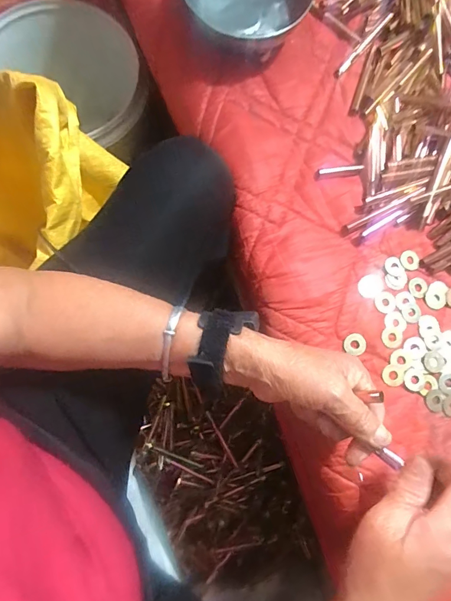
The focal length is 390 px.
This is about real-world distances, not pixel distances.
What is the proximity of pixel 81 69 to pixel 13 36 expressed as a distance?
115 millimetres

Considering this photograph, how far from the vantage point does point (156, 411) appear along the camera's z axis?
0.701 meters

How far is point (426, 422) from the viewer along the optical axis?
370 millimetres

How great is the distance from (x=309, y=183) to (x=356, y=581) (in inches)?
13.98

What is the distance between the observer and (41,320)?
0.303 meters

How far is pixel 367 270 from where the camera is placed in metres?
0.405

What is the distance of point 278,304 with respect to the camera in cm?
39.1

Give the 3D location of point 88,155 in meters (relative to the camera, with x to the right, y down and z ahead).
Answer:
(-0.167, -0.178, 0.500)

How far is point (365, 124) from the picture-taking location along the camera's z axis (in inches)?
17.38

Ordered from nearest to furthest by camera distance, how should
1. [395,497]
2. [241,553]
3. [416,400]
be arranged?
[395,497] → [416,400] → [241,553]

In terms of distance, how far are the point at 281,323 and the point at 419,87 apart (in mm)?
323

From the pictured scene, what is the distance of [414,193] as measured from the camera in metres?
0.404

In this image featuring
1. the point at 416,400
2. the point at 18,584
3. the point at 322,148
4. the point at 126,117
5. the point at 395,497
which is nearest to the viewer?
the point at 18,584

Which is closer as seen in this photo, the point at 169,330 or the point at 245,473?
the point at 169,330

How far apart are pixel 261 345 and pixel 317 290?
118mm

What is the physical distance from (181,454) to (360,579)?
44.4cm

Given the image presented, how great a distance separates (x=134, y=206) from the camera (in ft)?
1.368

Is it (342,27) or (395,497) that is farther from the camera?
(342,27)

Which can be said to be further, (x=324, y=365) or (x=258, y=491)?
(x=258, y=491)

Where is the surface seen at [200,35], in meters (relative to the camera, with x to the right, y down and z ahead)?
(-0.024, -0.272, 0.413)

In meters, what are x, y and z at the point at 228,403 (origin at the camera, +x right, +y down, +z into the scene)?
(0.008, 0.180, 0.676)

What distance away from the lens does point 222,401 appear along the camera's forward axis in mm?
677

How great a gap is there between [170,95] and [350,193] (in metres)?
0.259
